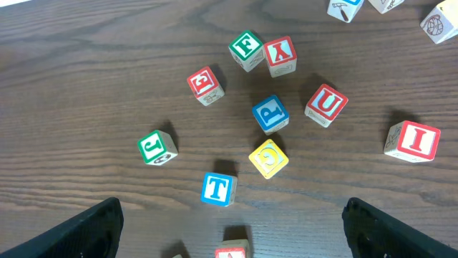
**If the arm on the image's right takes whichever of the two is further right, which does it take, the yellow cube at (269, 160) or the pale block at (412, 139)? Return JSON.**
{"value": "the pale block"}

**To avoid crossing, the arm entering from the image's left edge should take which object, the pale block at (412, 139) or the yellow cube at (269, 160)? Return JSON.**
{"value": "the yellow cube"}

